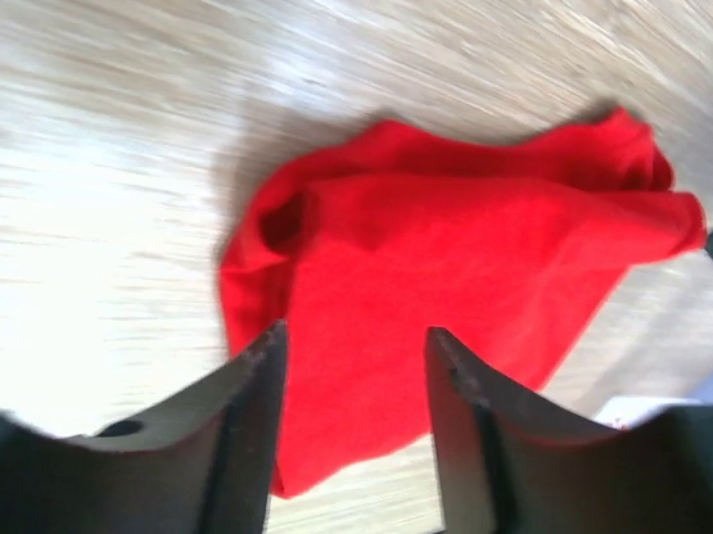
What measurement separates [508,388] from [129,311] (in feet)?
0.54

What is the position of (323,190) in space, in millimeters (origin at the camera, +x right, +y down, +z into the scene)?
(-11, -26, 175)

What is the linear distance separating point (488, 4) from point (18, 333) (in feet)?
0.70

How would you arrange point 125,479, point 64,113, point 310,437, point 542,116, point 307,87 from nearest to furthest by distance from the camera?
point 125,479
point 64,113
point 307,87
point 542,116
point 310,437

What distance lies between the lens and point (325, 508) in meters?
0.42

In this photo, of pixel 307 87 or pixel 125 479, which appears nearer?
pixel 125 479

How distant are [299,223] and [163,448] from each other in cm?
12.8

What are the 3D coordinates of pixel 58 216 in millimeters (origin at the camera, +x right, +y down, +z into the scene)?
(-99, -17, 169)

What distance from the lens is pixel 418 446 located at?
413mm

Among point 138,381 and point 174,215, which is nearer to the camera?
point 174,215

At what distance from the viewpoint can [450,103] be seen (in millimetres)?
205

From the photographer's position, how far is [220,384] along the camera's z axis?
9.9 cm

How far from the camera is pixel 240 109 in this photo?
0.563 feet

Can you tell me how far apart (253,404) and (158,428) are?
0.03 metres

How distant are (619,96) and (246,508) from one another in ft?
0.81

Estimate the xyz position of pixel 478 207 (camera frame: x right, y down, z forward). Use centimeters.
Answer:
(4.8, -2.3, 19.5)

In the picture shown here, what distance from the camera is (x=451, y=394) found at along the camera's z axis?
0.11 metres

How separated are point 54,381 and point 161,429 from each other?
17.0 centimetres

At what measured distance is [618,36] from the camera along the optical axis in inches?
8.59

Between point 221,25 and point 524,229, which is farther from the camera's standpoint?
point 524,229

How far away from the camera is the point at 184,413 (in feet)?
0.28

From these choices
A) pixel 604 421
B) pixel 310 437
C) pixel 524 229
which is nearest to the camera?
pixel 524 229

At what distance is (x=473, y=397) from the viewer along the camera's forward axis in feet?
0.30
